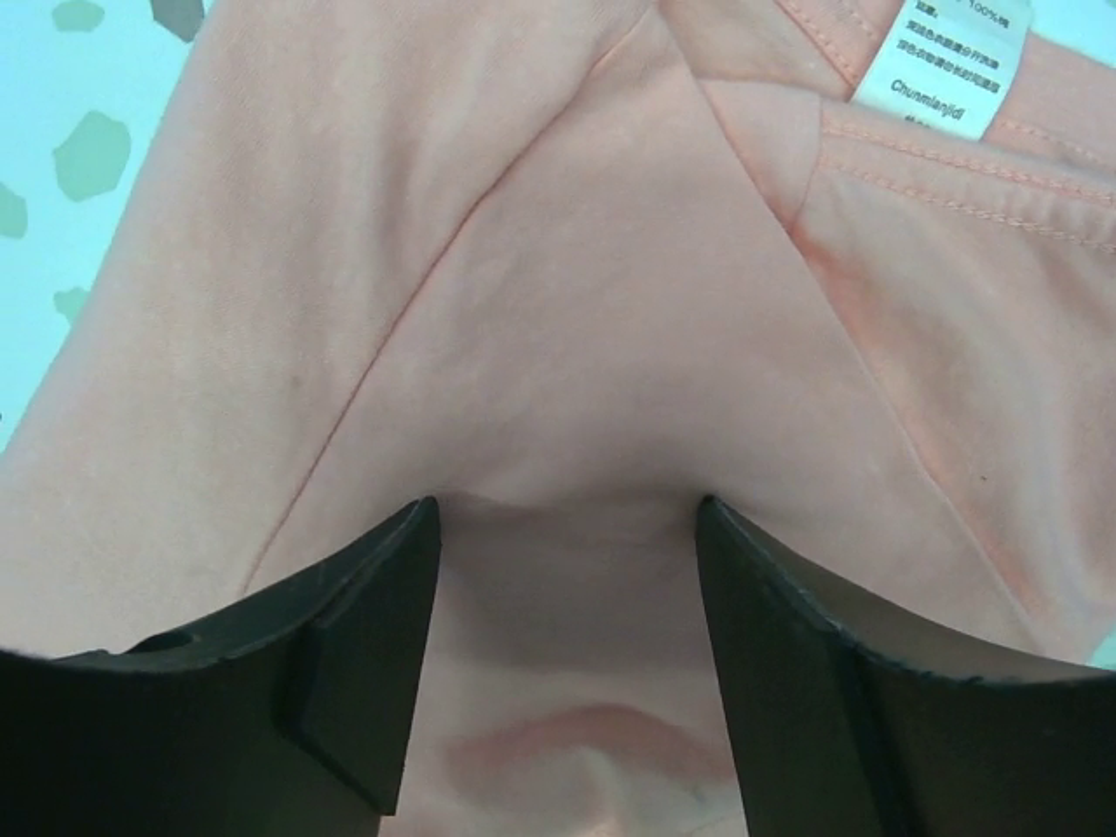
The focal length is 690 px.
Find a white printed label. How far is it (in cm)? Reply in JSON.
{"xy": [944, 68], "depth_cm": 13.7}
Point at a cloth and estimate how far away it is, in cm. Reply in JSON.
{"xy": [567, 269], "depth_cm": 14.8}
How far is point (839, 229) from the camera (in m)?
0.143
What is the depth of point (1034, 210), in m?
0.140
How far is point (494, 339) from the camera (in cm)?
15.1
